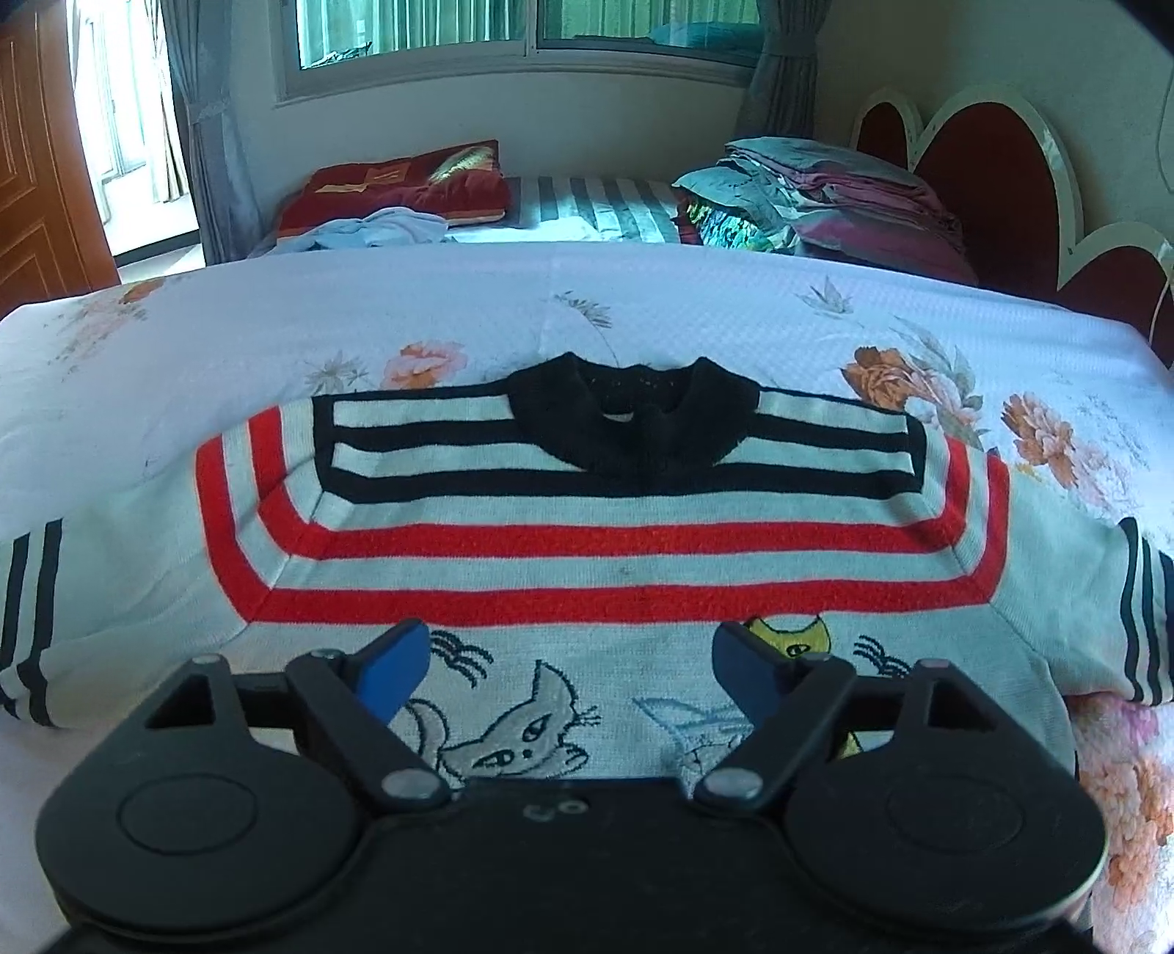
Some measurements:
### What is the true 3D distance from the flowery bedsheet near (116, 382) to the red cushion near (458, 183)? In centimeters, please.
Around 111.8 centimetres.

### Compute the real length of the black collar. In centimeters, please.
14.1 centimetres, roughly.

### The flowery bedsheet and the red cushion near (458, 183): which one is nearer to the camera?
The closer one is the flowery bedsheet.

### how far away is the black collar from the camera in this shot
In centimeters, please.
The black collar sits about 31.6 centimetres away.

